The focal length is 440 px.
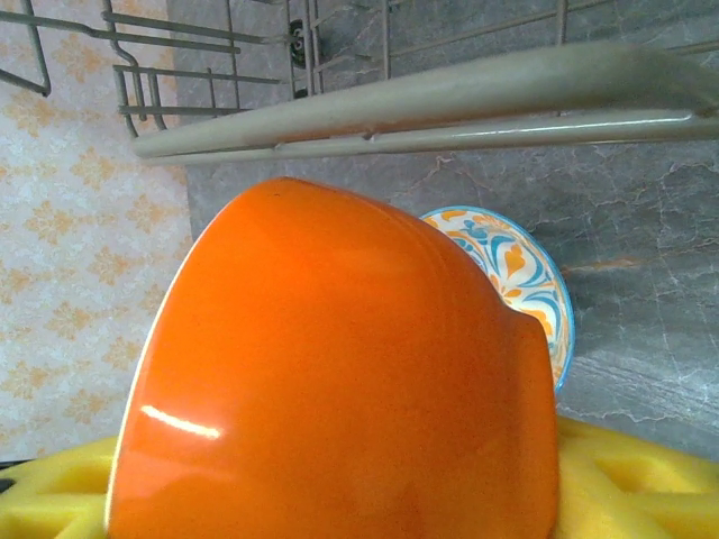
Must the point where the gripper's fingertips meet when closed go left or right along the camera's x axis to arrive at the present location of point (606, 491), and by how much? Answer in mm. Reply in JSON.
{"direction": "right", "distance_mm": 33}

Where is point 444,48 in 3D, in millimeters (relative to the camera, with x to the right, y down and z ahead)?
(52, -139, 280)

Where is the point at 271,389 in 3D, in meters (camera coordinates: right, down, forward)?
(-0.013, 0.017, 0.060)

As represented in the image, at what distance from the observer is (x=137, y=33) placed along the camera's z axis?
0.614m

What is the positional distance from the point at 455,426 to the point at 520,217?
0.221m

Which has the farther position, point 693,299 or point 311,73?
point 311,73

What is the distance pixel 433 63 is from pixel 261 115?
0.249 metres

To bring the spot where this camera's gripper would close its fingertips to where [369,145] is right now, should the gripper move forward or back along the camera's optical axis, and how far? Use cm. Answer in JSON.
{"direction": "forward", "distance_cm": 3.6}

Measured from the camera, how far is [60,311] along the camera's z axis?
61.4cm

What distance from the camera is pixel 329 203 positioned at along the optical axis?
3.16 inches

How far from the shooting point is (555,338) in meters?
0.235

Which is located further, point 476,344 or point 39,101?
point 39,101

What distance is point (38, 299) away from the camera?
59.4cm

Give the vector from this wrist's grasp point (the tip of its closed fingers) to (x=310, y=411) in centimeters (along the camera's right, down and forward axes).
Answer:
(-0.8, -1.5, -3.4)

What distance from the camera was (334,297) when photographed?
0.212 ft

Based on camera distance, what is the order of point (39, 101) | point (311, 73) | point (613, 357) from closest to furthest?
1. point (613, 357)
2. point (311, 73)
3. point (39, 101)

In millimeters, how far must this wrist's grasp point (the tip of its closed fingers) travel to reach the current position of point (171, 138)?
81

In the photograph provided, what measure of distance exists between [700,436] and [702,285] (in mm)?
77

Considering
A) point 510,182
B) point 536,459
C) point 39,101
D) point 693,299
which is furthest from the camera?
point 39,101

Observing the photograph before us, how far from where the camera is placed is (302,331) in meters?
0.062

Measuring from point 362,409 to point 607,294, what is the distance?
0.219m

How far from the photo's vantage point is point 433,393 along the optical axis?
0.213 feet

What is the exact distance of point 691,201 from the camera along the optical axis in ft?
0.659

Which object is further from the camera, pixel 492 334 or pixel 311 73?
pixel 311 73

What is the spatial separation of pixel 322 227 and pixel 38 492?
55 mm

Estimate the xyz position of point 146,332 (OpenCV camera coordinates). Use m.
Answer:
(-0.350, 0.108, 0.703)

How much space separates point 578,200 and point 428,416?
0.695 feet
